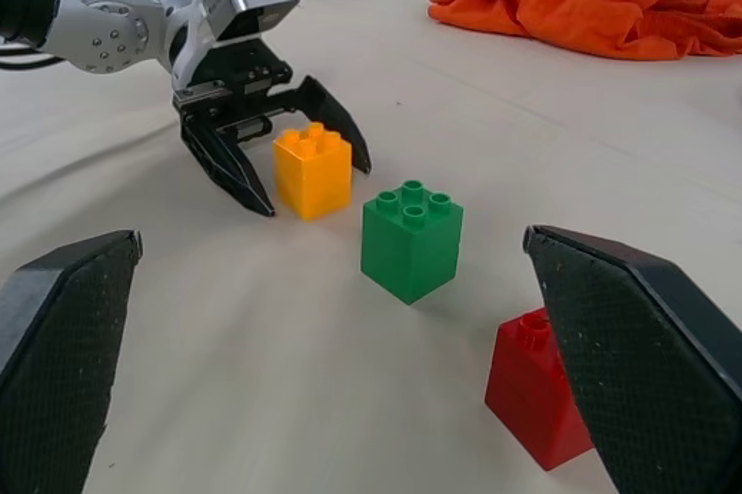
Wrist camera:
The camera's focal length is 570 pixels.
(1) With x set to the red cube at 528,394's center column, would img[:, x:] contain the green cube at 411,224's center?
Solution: No
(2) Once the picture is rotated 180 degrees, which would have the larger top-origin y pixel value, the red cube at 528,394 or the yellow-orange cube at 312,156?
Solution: The yellow-orange cube
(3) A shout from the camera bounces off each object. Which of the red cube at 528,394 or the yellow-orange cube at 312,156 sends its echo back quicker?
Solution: The red cube
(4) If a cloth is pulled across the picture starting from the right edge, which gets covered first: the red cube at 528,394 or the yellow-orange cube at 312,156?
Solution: The red cube
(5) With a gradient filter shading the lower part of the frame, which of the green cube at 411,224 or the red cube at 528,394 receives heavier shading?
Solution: The red cube
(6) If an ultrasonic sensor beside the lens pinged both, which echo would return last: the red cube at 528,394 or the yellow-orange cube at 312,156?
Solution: The yellow-orange cube
